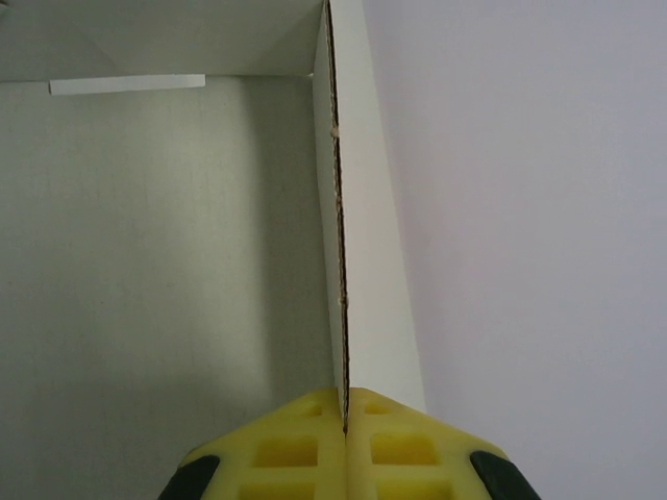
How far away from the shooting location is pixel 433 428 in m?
0.070

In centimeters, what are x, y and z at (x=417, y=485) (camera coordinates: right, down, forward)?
(1.2, 3.4, 5.8)

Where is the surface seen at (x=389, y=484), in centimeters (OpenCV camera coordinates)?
(0.8, 3.4, 5.8)

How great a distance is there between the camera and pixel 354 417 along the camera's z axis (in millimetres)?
77

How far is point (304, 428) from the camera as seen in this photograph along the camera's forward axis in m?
0.072

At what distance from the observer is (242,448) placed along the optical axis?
66 millimetres

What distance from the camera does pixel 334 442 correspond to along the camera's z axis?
0.068 metres

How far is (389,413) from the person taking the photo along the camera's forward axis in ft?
0.250

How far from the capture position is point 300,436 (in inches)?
2.78

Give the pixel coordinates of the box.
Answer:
(365, 260)

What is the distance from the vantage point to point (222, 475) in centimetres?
5.9
